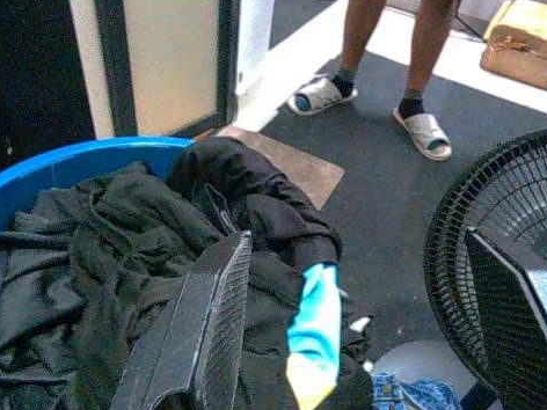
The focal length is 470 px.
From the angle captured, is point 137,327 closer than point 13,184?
Yes

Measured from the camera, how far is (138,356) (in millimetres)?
78

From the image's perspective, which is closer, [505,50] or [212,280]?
[212,280]

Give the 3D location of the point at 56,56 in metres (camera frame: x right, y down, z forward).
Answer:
(-0.195, -0.135, 0.434)

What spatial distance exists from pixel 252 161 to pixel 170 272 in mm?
149

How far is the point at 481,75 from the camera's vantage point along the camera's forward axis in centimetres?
159.1

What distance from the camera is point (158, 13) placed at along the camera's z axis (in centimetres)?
89.7

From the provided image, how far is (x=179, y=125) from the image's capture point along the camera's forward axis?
109.1 cm

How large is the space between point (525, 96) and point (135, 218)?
1548mm

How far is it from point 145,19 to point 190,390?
3.016 ft

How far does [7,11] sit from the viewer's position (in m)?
0.379

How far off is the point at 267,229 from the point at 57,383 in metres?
0.190

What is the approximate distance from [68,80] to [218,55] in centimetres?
67.9

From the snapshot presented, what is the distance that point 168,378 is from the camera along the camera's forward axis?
0.236 ft

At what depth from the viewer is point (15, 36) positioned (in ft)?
1.290

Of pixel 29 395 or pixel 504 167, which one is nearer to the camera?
pixel 29 395

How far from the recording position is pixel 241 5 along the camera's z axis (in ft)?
3.483

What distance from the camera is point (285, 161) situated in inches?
46.28

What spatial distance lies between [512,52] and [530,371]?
1.755 meters

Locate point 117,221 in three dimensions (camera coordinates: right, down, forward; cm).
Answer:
(-12.1, 1.3, 37.8)

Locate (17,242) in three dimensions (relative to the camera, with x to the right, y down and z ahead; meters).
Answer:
(-0.197, 0.028, 0.380)

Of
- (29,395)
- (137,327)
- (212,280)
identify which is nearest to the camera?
(212,280)

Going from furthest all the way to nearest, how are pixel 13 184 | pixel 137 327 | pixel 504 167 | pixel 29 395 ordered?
pixel 504 167 > pixel 13 184 > pixel 29 395 > pixel 137 327
